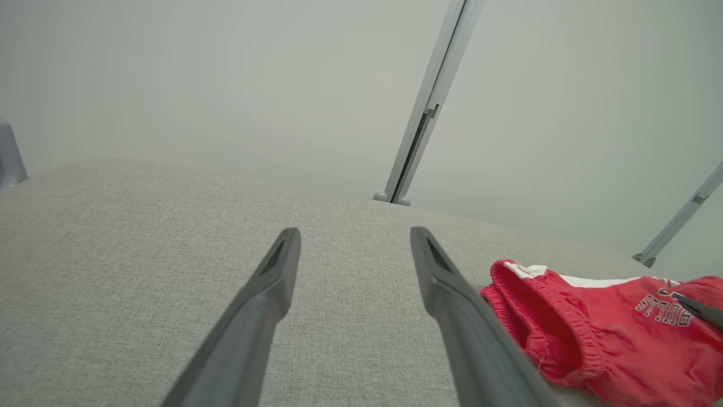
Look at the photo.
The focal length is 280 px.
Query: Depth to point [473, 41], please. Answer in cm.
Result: Roughly 63.4 cm from the viewpoint.
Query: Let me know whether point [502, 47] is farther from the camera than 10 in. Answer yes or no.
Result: yes
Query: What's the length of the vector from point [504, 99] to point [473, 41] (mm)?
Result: approx 169 mm
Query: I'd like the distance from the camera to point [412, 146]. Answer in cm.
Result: About 76.1 cm from the camera.
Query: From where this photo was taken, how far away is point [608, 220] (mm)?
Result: Close to 940 mm.
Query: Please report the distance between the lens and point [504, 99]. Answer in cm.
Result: Its depth is about 70.7 cm.
